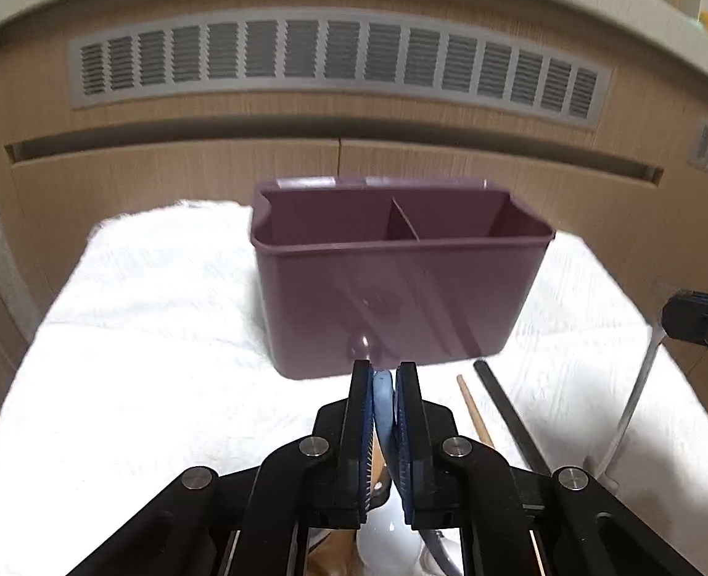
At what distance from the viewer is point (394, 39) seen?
0.295 meters

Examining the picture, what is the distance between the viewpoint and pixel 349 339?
0.237 metres

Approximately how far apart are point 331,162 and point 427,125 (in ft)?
0.351

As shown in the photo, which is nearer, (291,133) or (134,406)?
(134,406)

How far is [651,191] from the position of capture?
1.317 feet

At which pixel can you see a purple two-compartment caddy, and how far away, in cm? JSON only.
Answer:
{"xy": [399, 286], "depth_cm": 21.5}

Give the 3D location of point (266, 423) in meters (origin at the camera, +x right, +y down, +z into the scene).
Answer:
(-0.057, 0.086, 0.228)

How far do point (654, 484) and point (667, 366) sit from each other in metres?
0.140

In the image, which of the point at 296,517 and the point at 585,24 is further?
the point at 585,24

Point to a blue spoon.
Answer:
(382, 400)

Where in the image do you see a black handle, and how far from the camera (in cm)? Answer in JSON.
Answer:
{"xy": [510, 421], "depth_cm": 23.4}

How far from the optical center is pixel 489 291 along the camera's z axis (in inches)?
9.18

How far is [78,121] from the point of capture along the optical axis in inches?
12.24

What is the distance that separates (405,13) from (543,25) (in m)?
0.145

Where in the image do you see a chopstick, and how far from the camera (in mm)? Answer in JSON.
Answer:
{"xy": [473, 409], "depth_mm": 243}

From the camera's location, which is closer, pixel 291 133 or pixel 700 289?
pixel 291 133

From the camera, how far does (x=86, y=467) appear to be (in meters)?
0.180

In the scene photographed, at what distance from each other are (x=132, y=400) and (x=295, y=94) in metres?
0.297

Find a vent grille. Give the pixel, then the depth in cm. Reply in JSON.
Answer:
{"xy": [338, 63], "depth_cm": 30.8}

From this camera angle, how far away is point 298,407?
23.9 cm

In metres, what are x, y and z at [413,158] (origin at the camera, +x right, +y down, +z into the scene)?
(0.061, -0.135, 0.378)

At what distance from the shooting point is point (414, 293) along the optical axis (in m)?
0.221
